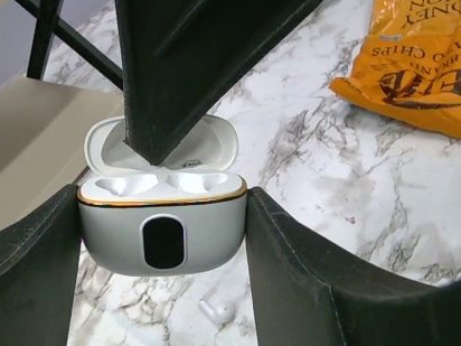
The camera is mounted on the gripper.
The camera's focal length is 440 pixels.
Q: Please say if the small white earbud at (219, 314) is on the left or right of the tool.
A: Right
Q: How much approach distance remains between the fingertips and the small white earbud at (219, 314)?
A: 1.5 in
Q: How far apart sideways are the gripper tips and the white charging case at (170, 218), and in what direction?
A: Right: 0.1 in
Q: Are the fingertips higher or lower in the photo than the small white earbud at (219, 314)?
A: Higher
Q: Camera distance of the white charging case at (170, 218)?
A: 5.1 in
